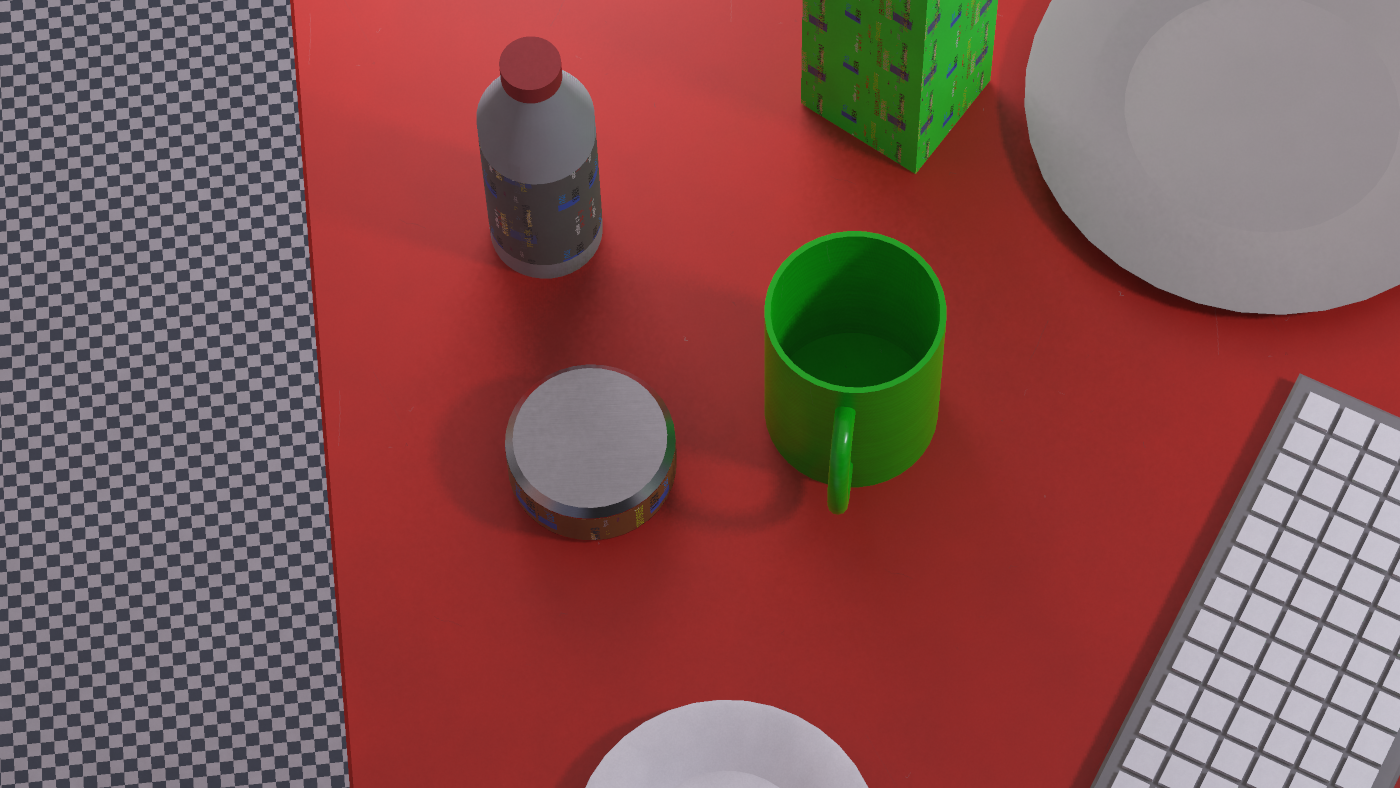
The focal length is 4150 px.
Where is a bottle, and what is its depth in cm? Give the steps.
Pixel: (540, 163)
Opposite edges: (481, 163), (597, 150)
Size in pixels = sqrt((597 - 481)^2 + (163 - 150)^2) = 117 px
True size ≈ 5.8 cm
Distance from the camera = focal length * true size / size in pixels = 4150 * 5.8 / 117 = 205.7 cm
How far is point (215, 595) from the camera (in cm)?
300.5
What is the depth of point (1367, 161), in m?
2.158
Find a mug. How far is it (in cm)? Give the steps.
Pixel: (853, 339)
Opposite edges: (764, 373), (941, 373)
Size in pixels = 941 - 764 = 177 px
True size ≈ 8.6 cm
Distance from the camera = focal length * true size / size in pixels = 4150 * 8.6 / 177 = 201.6 cm
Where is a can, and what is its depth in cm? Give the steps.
Pixel: (591, 452)
Opposite edges: (580, 365), (602, 539)
Size in pixels = sqrt((602 - 580)^2 + (539 - 365)^2) = 175 px
True size ≈ 8.9 cm
Distance from the camera = focal length * true size / size in pixels = 4150 * 8.9 / 175 = 211.1 cm
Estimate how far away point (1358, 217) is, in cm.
214.1
